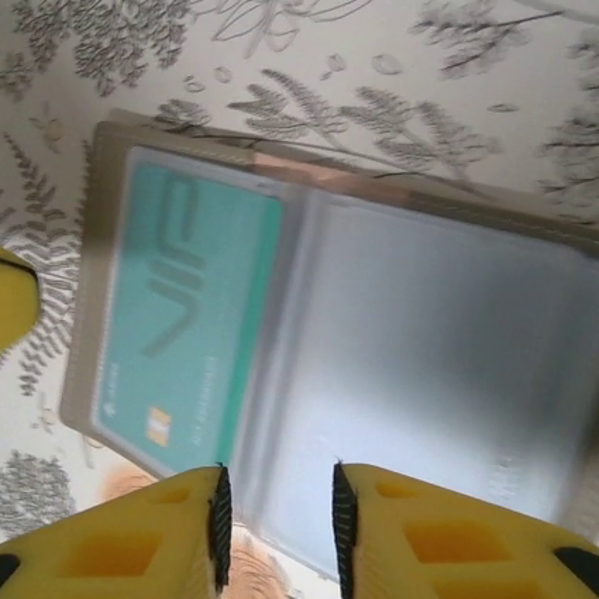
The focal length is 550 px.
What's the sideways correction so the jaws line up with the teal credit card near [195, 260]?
left by 23mm
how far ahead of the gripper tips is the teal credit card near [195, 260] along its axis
about 72mm
